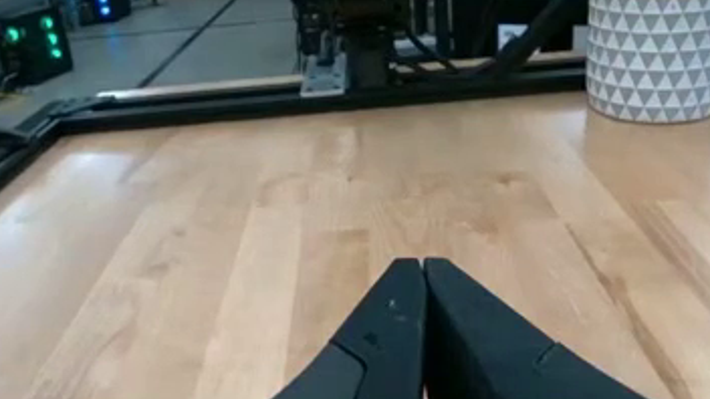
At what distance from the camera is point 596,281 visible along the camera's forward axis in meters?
0.407

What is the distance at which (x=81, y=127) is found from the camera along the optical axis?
2.523ft

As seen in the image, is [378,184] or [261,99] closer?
[378,184]

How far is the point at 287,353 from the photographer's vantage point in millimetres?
373

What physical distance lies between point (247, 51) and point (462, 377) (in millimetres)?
4779

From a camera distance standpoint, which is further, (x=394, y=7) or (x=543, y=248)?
(x=394, y=7)

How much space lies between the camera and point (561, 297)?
39.6cm

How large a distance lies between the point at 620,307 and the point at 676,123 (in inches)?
12.76

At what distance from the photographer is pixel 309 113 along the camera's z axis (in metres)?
0.761

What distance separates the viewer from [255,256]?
477mm

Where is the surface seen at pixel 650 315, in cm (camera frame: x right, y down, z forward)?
(16.8, 6.6, 37.2)

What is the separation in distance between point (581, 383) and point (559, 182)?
496 mm

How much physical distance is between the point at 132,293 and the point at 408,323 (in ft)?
1.319

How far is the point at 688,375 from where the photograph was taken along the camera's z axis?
32.6 centimetres

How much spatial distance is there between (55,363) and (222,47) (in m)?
4.735

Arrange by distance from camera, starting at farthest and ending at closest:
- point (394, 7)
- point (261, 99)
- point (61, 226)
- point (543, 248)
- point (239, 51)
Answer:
point (239, 51) → point (261, 99) → point (394, 7) → point (61, 226) → point (543, 248)

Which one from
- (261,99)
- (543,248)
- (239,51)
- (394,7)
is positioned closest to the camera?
(543,248)

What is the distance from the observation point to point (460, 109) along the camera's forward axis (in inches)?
28.70

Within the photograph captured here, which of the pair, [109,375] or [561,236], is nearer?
[109,375]

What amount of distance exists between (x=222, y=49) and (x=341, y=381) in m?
4.972

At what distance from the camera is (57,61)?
4.885 m

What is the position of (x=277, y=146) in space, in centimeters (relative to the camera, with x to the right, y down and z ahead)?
(-8.1, -5.6, 68.1)

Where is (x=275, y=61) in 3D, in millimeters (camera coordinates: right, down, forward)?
(-529, -917, 4320)
